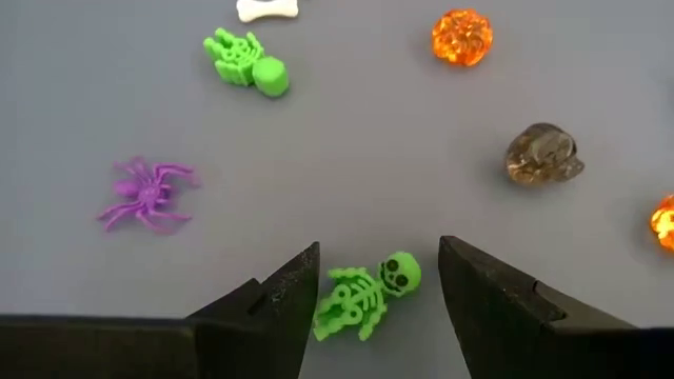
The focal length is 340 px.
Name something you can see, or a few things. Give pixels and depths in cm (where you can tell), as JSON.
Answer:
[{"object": "small green plastic skeleton", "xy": [367, 295], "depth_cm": 9.3}, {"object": "translucent orange pumpkin", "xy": [462, 38], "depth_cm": 11.9}, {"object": "purple plastic spider", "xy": [147, 194], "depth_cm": 10.4}, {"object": "white bone", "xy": [266, 8]}, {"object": "smoky dark skull", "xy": [542, 155], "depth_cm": 10.5}]

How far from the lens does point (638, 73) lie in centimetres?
12.4

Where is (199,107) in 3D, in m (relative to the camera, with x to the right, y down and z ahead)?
(-0.047, -0.028, 0.113)

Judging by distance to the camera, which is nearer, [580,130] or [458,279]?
[458,279]

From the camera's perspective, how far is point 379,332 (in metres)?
0.095

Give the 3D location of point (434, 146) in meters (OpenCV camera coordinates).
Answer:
(0.031, -0.015, 0.112)

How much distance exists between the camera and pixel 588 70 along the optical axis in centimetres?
12.3

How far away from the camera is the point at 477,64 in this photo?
0.122 metres

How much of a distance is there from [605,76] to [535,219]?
0.064 metres

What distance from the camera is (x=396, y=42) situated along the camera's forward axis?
0.406ft

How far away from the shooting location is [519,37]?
0.127 metres

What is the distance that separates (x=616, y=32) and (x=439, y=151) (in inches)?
3.52

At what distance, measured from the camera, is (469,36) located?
0.390ft

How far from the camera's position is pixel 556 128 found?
0.346 feet

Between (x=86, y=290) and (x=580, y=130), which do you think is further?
(x=580, y=130)

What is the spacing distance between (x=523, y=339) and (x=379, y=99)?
0.083 meters

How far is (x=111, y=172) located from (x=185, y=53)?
0.158 ft
